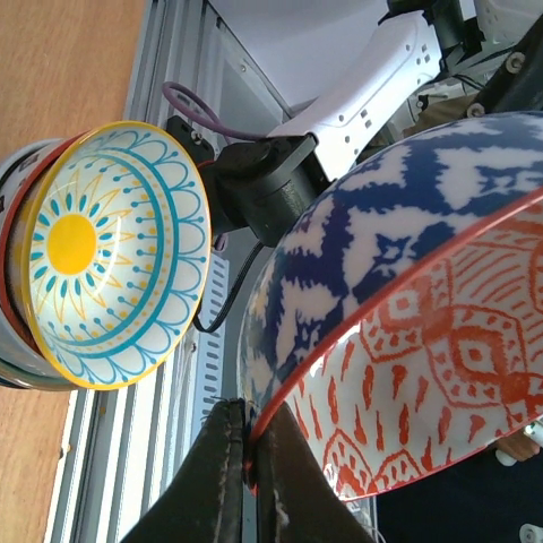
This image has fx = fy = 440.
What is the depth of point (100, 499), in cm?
31.1
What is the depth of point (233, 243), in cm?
51.7
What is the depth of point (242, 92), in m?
0.607
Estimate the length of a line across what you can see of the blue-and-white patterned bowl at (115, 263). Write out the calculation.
Real span ≈ 11.8 cm
Edge pixels: (103, 388), (129, 121)
Span in pixels = √((129 − 103)² + (388 − 121)²) = 268 px
